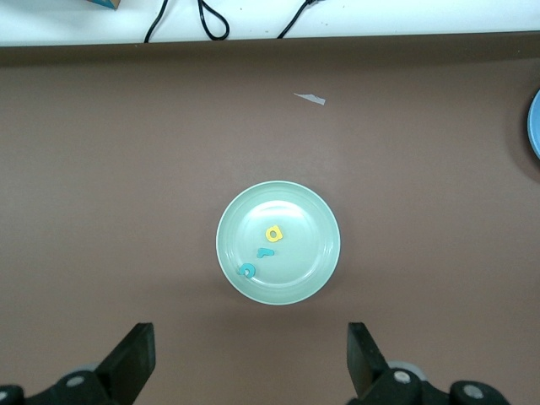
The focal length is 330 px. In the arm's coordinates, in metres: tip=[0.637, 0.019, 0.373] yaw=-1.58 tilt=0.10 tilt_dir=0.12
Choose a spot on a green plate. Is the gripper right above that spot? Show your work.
Green plate: pixel (321, 216)
Going straight down, the gripper lands at: (270, 247)
Offset right in the picture ≈ 0.084 m
Offset up in the picture ≈ 0.049 m
Picture right, in the arm's axes = (cos(yaw), sin(yaw)) = (cos(-1.58), sin(-1.58)) = (-0.009, -1.000)
Picture up, in the arm's axes = (-sin(yaw), cos(yaw)) = (1.000, -0.009)
Move = offset right × picture right + offset up × picture up = 0.084 × (-0.009, -1.000) + 0.049 × (1.000, -0.009) = (0.048, -0.084) m
Target = tip + move = (0.637, 0.019) + (0.048, -0.084) = (0.685, -0.065) m
Length of the move = √(0.048² + (-0.084)²) = 0.097 m
Lined up (within 0.02 m)? 0.097 ≥ 0.02, so no
